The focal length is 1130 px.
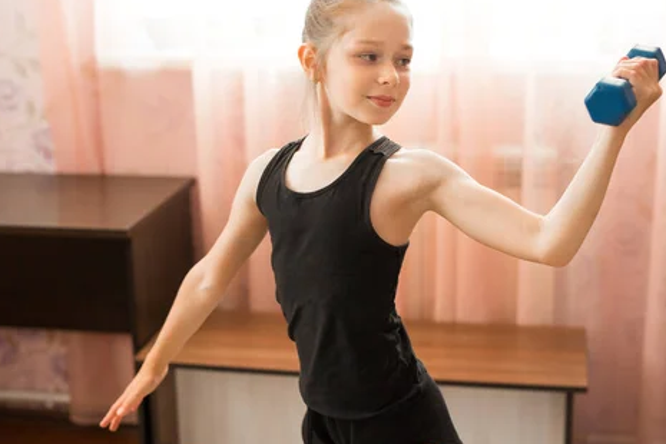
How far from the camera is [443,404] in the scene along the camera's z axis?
1.51 m

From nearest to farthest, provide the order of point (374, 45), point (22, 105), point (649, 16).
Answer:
point (374, 45) < point (649, 16) < point (22, 105)

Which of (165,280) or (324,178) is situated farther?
(165,280)

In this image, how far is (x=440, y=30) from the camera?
224 centimetres

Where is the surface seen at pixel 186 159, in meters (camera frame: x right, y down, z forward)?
(-0.33, -0.14, 2.53)

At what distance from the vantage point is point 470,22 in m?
2.22

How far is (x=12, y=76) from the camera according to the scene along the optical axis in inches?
102

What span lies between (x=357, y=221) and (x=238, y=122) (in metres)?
1.08

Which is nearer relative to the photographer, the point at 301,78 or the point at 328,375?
the point at 328,375

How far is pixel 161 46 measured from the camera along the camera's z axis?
8.03ft

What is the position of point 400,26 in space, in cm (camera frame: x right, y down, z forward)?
(8, -24, 137)

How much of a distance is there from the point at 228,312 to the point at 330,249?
111 cm

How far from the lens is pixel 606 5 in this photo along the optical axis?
2188 millimetres

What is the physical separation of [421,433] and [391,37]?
499 mm

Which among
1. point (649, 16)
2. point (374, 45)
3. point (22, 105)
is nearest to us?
point (374, 45)

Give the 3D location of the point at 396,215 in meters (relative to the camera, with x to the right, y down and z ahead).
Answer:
(0.08, -0.01, 1.40)

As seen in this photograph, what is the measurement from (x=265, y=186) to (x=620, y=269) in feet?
3.78

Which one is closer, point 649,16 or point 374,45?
point 374,45

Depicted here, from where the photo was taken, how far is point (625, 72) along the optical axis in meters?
1.22

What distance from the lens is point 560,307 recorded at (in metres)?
2.41

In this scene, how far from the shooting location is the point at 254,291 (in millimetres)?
2490

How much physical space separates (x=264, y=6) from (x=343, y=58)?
986 mm

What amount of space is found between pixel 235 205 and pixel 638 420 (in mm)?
1296
